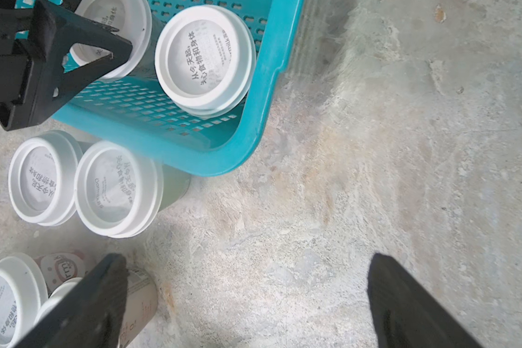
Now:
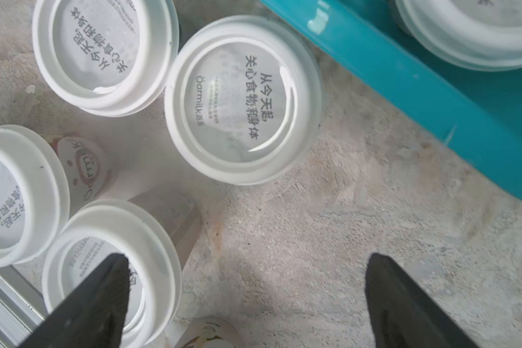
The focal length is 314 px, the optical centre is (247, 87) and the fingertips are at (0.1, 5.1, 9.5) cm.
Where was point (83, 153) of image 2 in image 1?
[62, 261]
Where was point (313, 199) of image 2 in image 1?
[221, 238]
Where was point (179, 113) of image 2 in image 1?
[84, 203]
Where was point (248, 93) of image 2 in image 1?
[119, 177]
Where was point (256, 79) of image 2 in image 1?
[122, 168]
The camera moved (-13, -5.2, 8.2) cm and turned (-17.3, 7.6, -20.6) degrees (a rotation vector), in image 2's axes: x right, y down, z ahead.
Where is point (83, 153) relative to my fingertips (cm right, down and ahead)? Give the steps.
Same point in image 1: (62, 261)
Lens distortion: small
Corrected for the turn = (62, 261) rotated by (17.3, -7.6, 20.6) degrees = (-15, 83)
Disparity in x = -15 - 83 = -98 px
Pixels from centre = -15 - 247 = -262 px
Depth = (focal length * move right - pixels from centre * move ahead) / disparity = (314 * (-13) - (-262) * 8.2) / (-98) = (-4082 - (-2148.4)) / (-98) = -1933.6 / (-98) = 19.7 cm
Right of the camera: about -10.3 cm
Down from the camera: about 3.8 cm
Offset = (right, down, depth) - fingertips = (-10.3, 3.8, 19.7) - (0.1, 5.1, 9.5) = (-10.4, -1.3, 10.2) cm
Between the fingers? no
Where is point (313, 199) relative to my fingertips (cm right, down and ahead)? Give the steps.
Same point in image 1: (221, 238)
Lens distortion: small
Corrected for the turn = (221, 238) rotated by (17.3, -7.6, 20.6) degrees = (150, 113)
Disparity in x = 150 - 313 = -163 px
Pixels from centre = 150 - 247 = -97 px
Depth = (focal length * move right - pixels from centre * move ahead) / disparity = (314 * (-13) - (-97) * 8.2) / (-163) = (-4082 - (-795.4)) / (-163) = -3286.6 / (-163) = 20.2 cm
Right of the camera: about 4.3 cm
Down from the camera: about 6.7 cm
Offset = (right, down, depth) - fingertips = (4.3, 6.7, 20.2) - (0.1, 5.1, 9.5) = (4.2, 1.6, 10.7) cm
Between the fingers? no
